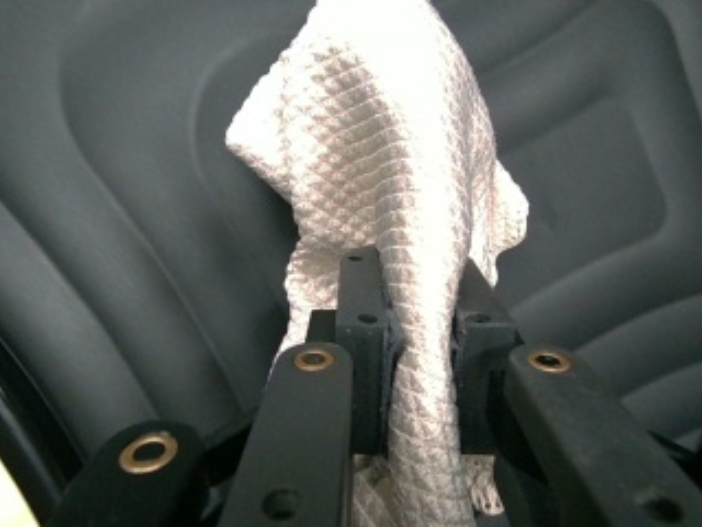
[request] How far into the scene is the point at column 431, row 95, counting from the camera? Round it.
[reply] The point at column 431, row 95 sits about 10 centimeters away.
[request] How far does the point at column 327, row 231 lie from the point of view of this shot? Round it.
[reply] The point at column 327, row 231 sits about 13 centimeters away.
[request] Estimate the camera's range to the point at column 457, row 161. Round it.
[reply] It's about 10 centimeters away.
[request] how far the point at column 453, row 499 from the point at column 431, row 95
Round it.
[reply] My estimate is 7 centimeters.
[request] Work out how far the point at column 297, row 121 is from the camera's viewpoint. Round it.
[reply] Estimated at 12 centimeters.
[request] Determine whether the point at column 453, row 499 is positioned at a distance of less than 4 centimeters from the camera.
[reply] no
